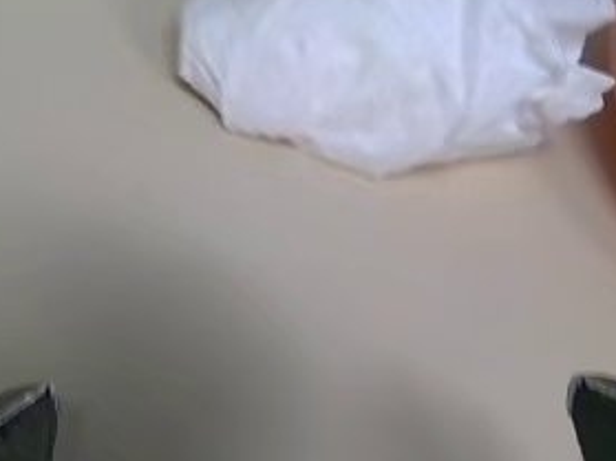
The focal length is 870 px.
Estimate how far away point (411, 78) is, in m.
0.17
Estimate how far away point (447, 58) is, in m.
0.17
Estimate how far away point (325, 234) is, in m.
0.16
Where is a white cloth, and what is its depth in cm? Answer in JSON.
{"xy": [400, 38], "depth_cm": 16.3}
